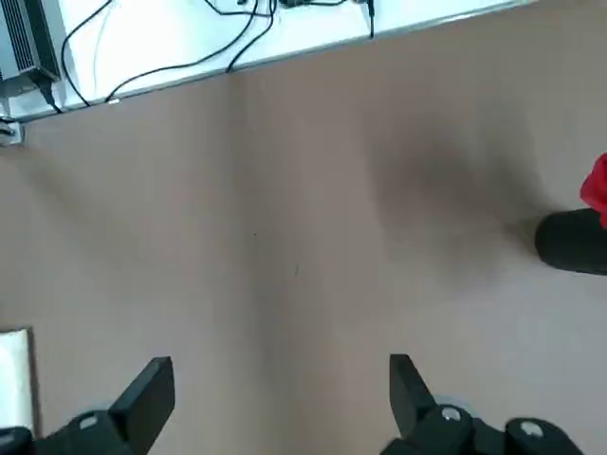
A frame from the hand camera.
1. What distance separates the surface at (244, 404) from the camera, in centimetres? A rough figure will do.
I'd say 65 cm.
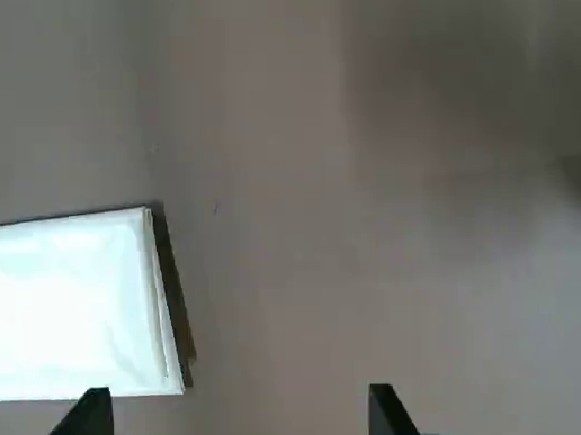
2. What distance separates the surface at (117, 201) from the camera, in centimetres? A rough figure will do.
I'd say 53 cm.
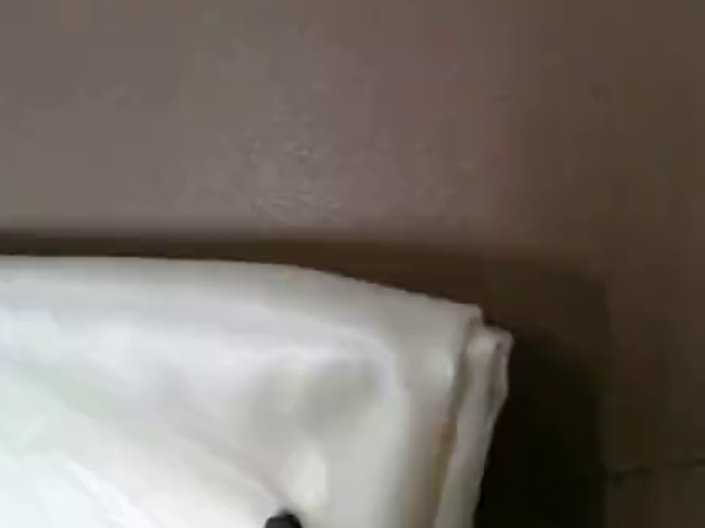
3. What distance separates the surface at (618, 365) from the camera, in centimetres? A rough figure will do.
I'd say 10 cm.
